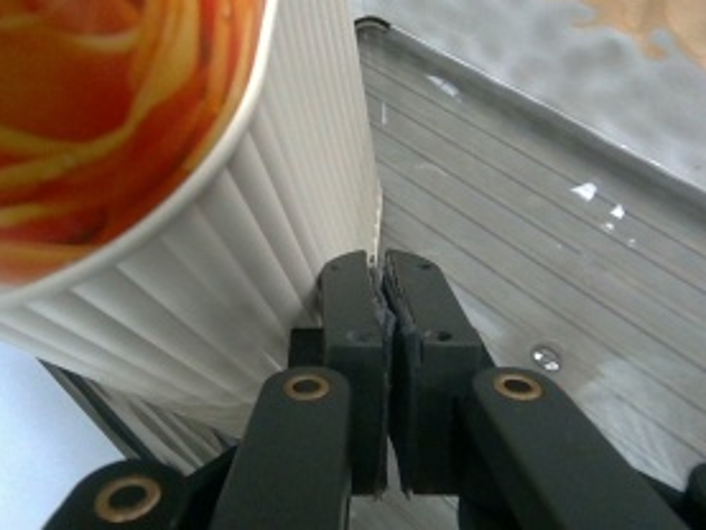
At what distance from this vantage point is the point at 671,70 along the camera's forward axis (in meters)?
0.151

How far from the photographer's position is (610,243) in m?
0.170

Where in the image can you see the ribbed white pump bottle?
(210,253)

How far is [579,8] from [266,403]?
0.144 metres

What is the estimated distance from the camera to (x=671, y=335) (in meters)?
0.157

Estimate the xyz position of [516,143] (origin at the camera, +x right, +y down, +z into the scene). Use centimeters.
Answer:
(5.4, -4.0, 18.7)

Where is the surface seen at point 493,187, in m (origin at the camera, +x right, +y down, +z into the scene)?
(0.045, -0.025, 0.182)

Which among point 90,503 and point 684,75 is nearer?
point 90,503

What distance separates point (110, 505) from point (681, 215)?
0.571 feet

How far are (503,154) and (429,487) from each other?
13.3 centimetres

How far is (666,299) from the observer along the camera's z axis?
16.1 centimetres

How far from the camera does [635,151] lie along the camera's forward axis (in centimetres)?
17.9

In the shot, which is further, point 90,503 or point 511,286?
point 511,286

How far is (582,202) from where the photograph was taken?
176mm

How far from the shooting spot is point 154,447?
15.9 centimetres

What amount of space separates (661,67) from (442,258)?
7.8cm

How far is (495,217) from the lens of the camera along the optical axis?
6.97 inches

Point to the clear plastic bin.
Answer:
[605,238]

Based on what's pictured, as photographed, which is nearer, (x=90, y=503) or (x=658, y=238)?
(x=90, y=503)
